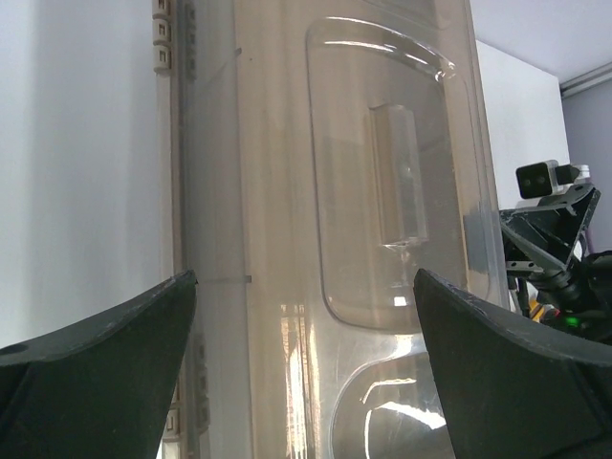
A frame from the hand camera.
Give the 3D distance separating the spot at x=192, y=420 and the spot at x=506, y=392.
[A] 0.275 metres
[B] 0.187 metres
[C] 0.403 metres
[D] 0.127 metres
B
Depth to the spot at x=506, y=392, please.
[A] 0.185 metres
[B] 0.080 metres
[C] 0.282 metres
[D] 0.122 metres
B
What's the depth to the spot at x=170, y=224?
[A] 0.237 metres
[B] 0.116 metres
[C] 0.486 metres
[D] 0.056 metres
A
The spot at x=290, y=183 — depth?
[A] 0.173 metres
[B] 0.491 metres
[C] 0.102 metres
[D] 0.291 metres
A
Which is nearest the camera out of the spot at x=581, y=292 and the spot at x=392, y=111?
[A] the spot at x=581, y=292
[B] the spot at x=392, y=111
B
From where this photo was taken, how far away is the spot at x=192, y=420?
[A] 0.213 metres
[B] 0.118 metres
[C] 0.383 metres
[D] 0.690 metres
A
